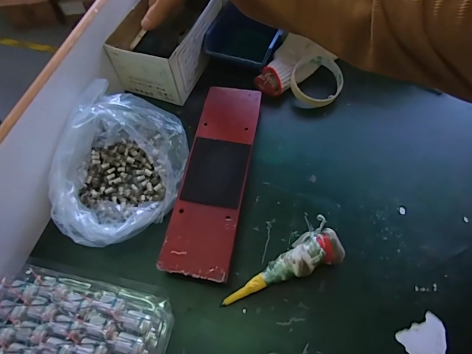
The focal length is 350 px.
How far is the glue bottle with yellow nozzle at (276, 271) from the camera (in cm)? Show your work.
Endpoints: (222, 305), (339, 239)
Actual span ≈ 15.8 cm
Span in the image = √((339 - 222)² + (305 - 239)²) = 134 px
Distance from the camera = focal length × actual span / span in the image = 350 × 15.8 / 134 = 41.3 cm
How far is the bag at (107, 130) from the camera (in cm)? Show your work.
Endpoints: (145, 100), (80, 244)
Actual span ≈ 20.7 cm
Span in the image = √((145 - 80)² + (244 - 100)²) = 158 px
Distance from the camera = focal length × actual span / span in the image = 350 × 20.7 / 158 = 45.9 cm
